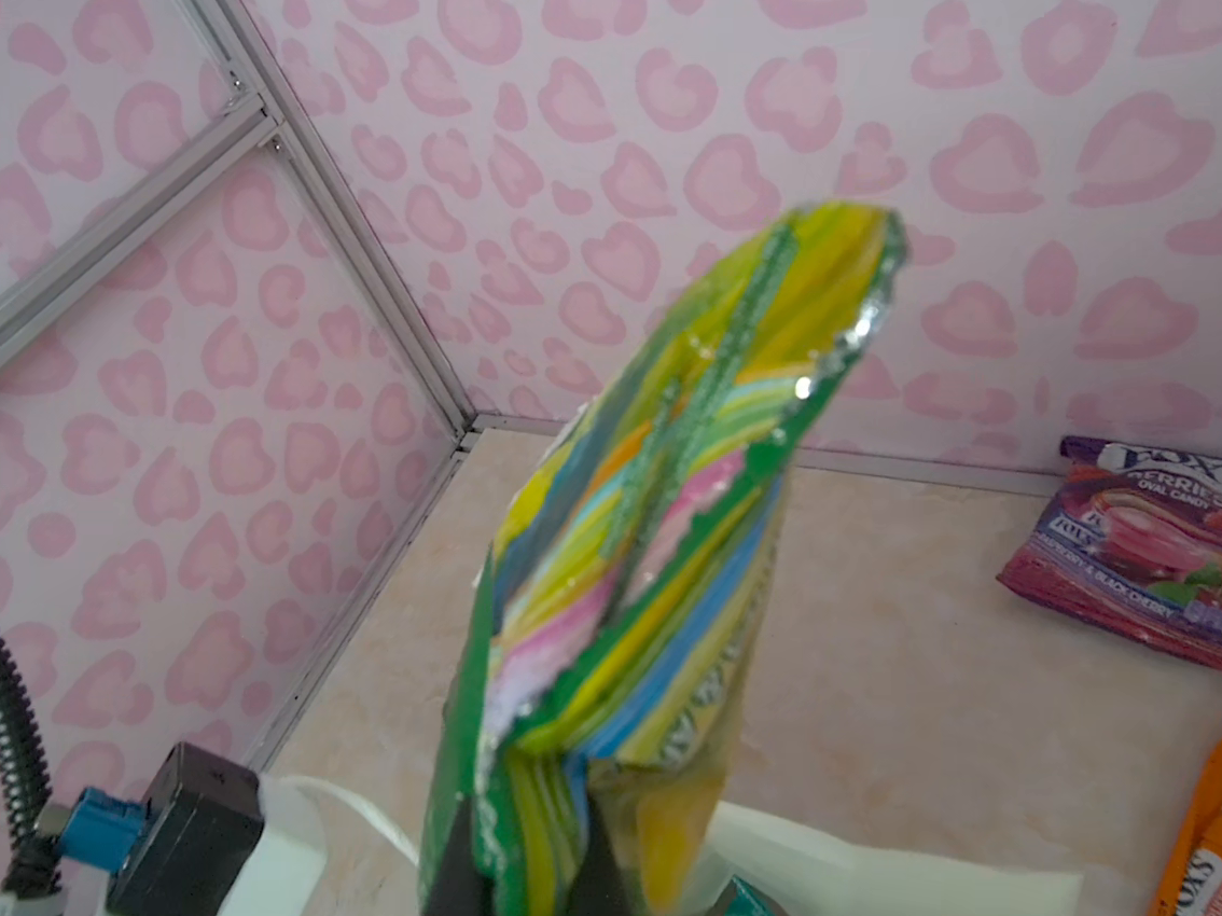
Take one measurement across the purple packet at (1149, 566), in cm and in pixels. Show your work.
True size ≈ 12.9 cm
Edges: (1130, 638), (1180, 451)
Size in the image = √((1180 - 1130)² + (638 - 451)²) = 194 px
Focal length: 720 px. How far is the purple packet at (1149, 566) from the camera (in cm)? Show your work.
Distance = focal length × true size / size in the image = 720 × 12.9 / 194 = 47.9 cm
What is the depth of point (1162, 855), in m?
0.382
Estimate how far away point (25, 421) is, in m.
0.564
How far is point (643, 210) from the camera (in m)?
0.583
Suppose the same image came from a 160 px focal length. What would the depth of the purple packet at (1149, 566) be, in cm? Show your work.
Distance = focal length × true size / size in the image = 160 × 12.9 / 194 = 10.6 cm
